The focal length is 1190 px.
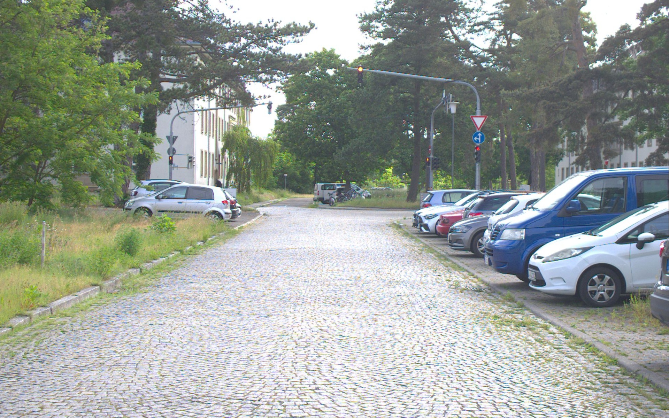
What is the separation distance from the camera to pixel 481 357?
11240mm

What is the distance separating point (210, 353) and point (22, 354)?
1.86 meters

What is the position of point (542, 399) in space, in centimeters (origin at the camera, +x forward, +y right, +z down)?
(911, 161, 148)

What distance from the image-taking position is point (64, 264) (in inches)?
742

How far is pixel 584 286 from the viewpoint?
53.7ft

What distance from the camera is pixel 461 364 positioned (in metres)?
10.7

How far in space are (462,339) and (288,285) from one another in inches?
261

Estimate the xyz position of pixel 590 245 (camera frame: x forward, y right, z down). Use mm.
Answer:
(16722, 3622, 572)

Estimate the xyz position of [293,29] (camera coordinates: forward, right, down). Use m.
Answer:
(62.87, -2.02, -9.18)

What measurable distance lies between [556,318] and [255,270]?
7.81 metres

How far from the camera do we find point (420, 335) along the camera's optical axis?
12.8 meters

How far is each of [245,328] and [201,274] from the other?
328 inches

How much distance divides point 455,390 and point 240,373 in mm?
1860

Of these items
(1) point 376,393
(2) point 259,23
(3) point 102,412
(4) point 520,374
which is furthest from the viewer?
(2) point 259,23

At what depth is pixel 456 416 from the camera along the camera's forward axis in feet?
26.6

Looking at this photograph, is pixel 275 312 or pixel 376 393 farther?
pixel 275 312

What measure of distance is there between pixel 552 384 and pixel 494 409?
1536mm

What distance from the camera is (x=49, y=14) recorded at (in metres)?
39.3

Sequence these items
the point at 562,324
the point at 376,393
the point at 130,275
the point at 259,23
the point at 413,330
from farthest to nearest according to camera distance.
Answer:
the point at 259,23
the point at 130,275
the point at 562,324
the point at 413,330
the point at 376,393

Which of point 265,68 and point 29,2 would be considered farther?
point 265,68

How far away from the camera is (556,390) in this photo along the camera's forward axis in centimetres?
950

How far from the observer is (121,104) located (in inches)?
1549

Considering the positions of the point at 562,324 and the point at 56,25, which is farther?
the point at 56,25
